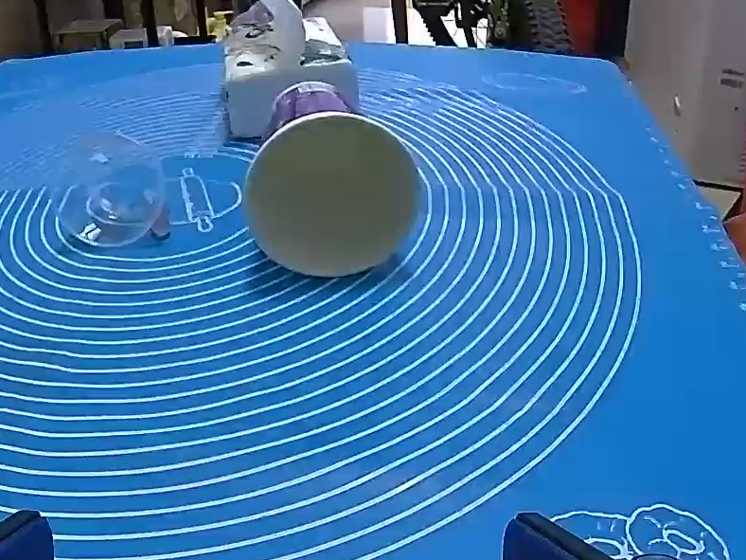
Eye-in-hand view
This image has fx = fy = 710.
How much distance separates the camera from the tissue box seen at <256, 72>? 444mm
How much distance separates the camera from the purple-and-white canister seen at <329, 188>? 315mm
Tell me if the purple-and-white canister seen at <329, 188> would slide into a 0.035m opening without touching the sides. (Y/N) N
